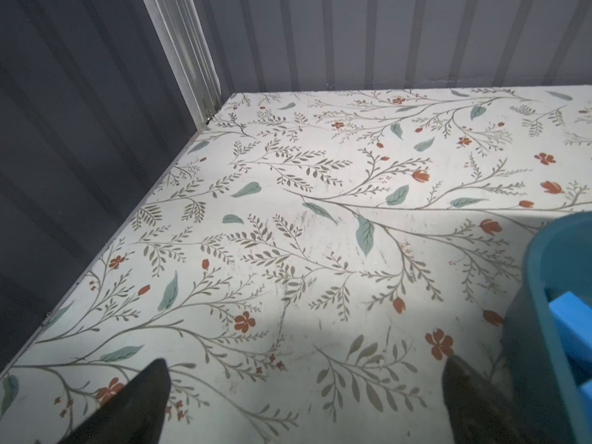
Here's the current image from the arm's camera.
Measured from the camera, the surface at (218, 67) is 442 mm away.
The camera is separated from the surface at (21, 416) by 180 mm.
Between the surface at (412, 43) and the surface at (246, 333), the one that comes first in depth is the surface at (246, 333).
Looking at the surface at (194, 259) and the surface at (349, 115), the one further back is the surface at (349, 115).
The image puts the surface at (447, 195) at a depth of 243 mm.
